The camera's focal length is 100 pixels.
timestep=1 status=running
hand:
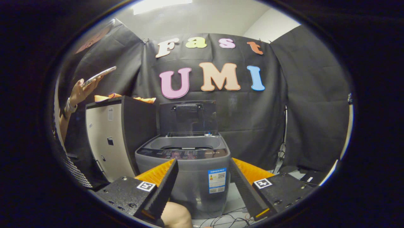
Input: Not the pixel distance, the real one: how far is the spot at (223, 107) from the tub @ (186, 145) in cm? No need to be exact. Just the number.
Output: 41
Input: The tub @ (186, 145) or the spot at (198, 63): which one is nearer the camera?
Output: tub @ (186, 145)
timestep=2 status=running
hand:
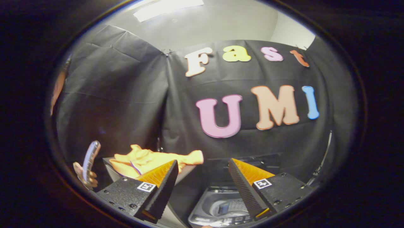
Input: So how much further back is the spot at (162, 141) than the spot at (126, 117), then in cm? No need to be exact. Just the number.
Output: 20
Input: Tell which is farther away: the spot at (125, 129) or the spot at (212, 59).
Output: spot at (212, 59)
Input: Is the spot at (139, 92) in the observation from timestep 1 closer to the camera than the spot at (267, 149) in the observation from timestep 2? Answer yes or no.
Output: no
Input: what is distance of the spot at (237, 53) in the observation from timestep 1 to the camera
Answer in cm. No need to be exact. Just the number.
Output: 74
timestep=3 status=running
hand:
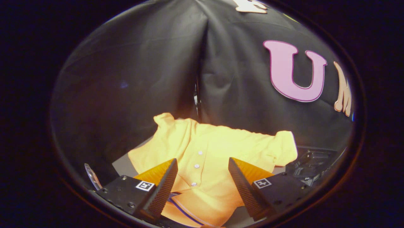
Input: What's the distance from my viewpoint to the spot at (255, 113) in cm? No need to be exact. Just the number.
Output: 41
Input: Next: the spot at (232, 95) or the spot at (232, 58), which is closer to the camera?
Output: spot at (232, 58)
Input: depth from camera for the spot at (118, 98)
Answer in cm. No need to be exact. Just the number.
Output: 29
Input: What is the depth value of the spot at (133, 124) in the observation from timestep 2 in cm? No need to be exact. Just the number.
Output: 57
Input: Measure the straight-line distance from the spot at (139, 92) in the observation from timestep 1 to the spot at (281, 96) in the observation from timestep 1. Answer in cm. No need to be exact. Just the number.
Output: 132
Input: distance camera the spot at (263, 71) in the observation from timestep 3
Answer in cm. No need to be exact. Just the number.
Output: 30
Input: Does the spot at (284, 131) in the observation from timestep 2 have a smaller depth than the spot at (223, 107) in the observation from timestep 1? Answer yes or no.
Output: yes
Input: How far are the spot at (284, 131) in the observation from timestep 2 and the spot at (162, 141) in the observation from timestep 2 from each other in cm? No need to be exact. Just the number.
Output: 83
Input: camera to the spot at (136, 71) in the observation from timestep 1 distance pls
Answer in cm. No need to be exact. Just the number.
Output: 76
